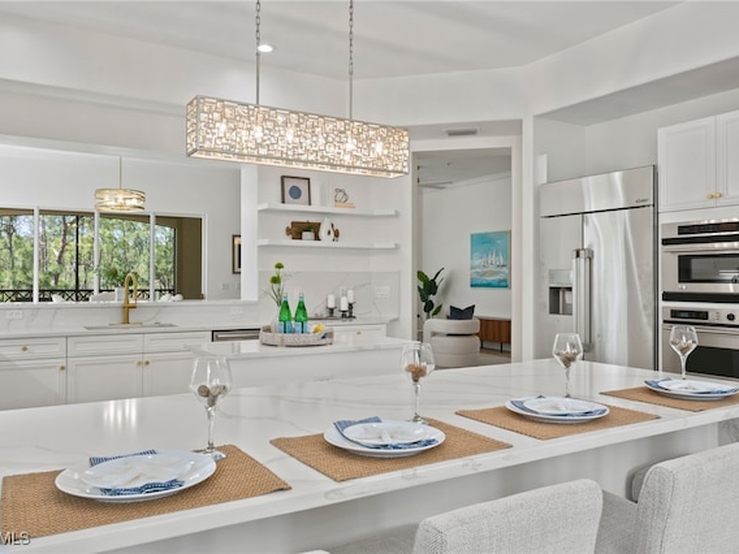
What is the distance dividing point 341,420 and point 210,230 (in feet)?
24.9

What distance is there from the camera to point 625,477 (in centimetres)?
207

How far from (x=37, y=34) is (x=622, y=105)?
4.25m

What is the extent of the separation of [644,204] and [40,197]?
7.12 metres

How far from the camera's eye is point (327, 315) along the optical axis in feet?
17.7

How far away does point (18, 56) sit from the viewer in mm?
3934

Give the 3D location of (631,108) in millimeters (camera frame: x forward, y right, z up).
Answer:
(4683, 2039, 1311)

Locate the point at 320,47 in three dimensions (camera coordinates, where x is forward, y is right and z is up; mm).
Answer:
(4438, -365, 1713)

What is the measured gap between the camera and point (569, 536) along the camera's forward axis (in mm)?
1067

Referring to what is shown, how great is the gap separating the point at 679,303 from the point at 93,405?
11.4 ft

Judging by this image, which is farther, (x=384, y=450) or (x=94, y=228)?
(x=94, y=228)

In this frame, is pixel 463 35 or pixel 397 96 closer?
pixel 463 35

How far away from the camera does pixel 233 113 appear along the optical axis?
298cm

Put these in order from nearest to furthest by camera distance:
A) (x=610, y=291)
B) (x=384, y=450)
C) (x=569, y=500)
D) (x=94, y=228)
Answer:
(x=569, y=500) → (x=384, y=450) → (x=610, y=291) → (x=94, y=228)

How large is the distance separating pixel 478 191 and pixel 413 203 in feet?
14.7

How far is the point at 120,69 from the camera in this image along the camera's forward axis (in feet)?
13.9

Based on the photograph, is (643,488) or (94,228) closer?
(643,488)

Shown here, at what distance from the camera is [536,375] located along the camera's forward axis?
2308mm

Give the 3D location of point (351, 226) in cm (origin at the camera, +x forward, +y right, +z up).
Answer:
(559, -17, 47)

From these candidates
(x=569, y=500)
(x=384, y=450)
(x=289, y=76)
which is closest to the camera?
(x=569, y=500)

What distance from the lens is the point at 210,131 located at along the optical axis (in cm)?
292

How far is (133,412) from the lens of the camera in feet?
5.36

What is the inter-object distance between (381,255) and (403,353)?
4.17 meters
